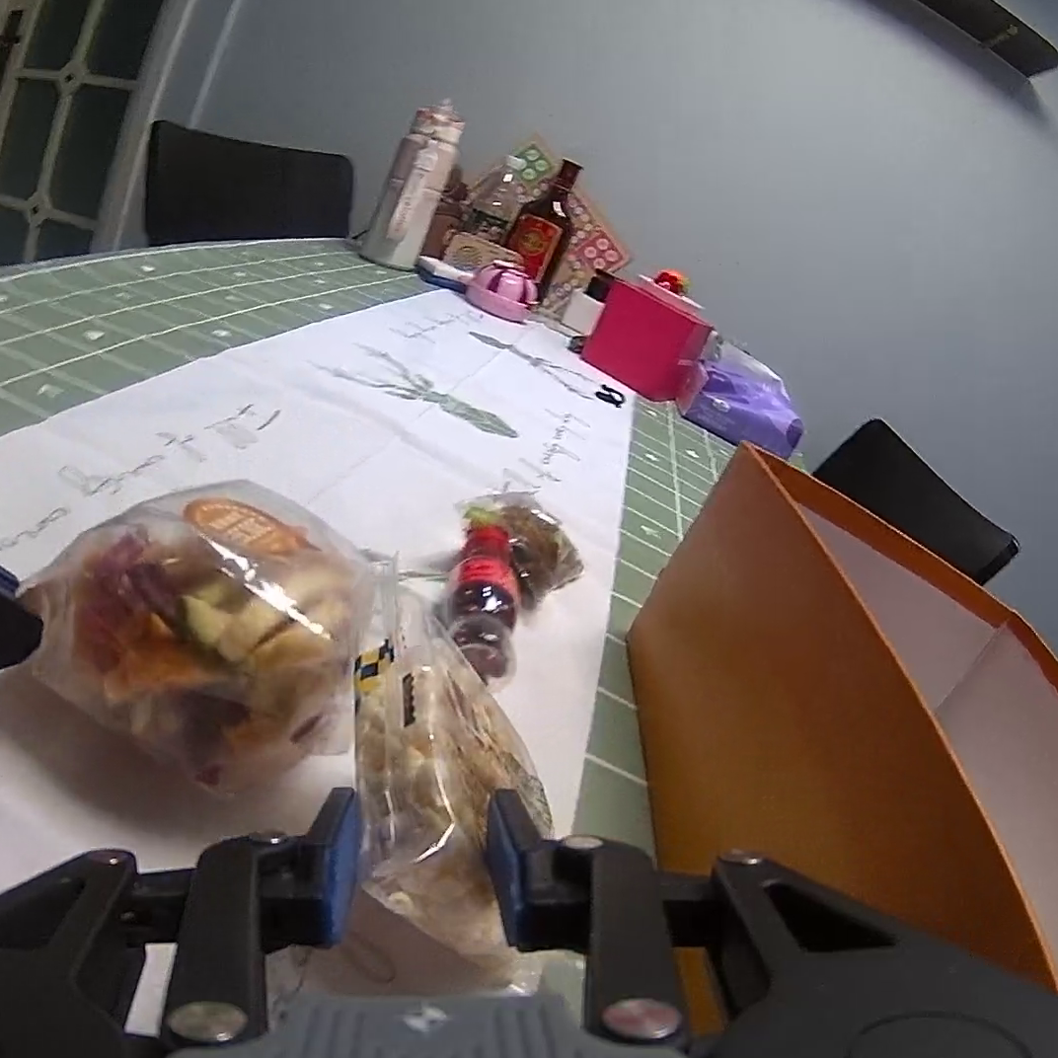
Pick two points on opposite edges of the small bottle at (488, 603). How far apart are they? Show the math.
Actual span ≈ 2.7 cm
Opposite edges: (447, 600), (517, 606)
Span in the image = √((517 - 447)² + (606 - 600)²) = 70 px
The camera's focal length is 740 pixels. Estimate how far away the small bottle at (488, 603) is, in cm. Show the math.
Distance = focal length · actual span / span in the image = 740 · 2.7 / 70 = 28.5 cm
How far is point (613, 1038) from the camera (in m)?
0.06
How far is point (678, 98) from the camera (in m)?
0.88
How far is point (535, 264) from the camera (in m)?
1.05
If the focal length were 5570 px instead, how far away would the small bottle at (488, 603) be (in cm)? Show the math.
Distance = focal length · actual span / span in the image = 5570 · 2.7 / 70 = 214.8 cm
